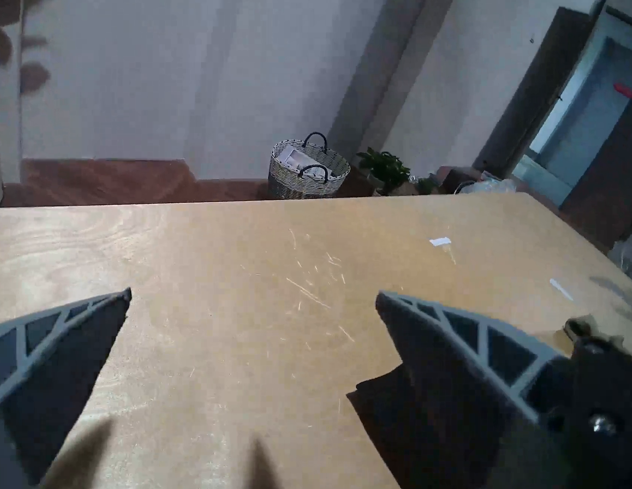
[request] Using depth, how far is the spot at pixel <215, 174> from the spot at pixel <461, 79>? Use a full sentence.
[reply] The direct distance between the spot at pixel <215, 174> and the spot at pixel <461, 79> works out to 1.84 m.
[request] Using depth, how far is the spot at pixel <397, 181> from the spot at pixel <100, 98>? Use a full sentence.
[reply] The direct distance between the spot at pixel <397, 181> and the spot at pixel <100, 98> works out to 1.68 m.
[request] Using depth, how far is the spot at pixel <384, 163> from the spot at pixel <443, 377>? Use a full sentence.
[reply] The direct distance between the spot at pixel <384, 163> and the spot at pixel <443, 377> works out to 2.24 m.
[request] From the camera, how far is the spot at pixel <384, 163>? Use a full sentence.
[reply] The z-distance from the camera to the spot at pixel <384, 163> is 2.23 m.
